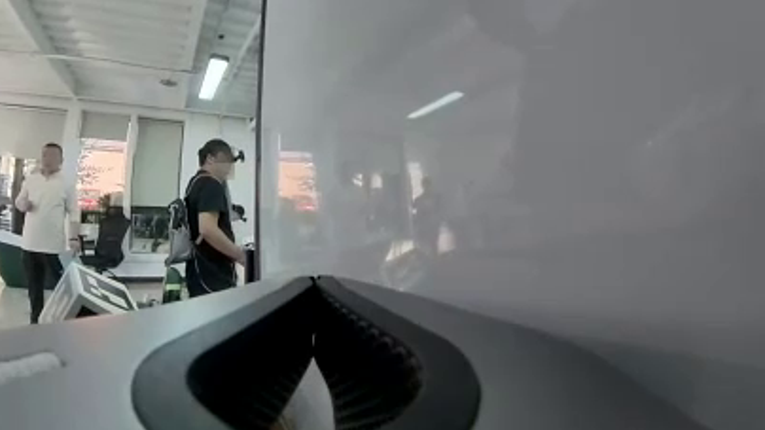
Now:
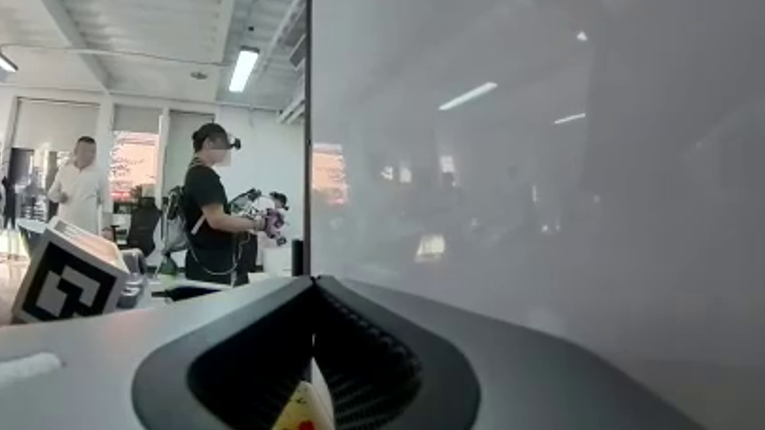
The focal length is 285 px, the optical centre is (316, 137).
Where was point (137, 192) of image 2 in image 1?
[105, 201]
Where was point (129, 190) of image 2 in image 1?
[97, 199]
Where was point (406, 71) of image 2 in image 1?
[327, 107]
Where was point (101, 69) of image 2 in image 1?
[69, 74]
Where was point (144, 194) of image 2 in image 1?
[113, 203]
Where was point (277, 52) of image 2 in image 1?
[246, 60]
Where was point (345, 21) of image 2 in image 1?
[288, 53]
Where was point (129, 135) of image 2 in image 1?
[97, 142]
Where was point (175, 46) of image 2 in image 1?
[145, 52]
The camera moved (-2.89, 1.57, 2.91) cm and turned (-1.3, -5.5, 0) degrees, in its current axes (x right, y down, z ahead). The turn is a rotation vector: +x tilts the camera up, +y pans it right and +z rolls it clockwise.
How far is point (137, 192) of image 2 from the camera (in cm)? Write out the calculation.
In image 1: (105, 201)
Lens distortion: too large to triangulate
Estimated depth ≈ 319.1 cm
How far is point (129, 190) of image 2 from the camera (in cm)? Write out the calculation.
In image 1: (97, 199)
Lens distortion: too large to triangulate
Estimated depth ≈ 316.7 cm
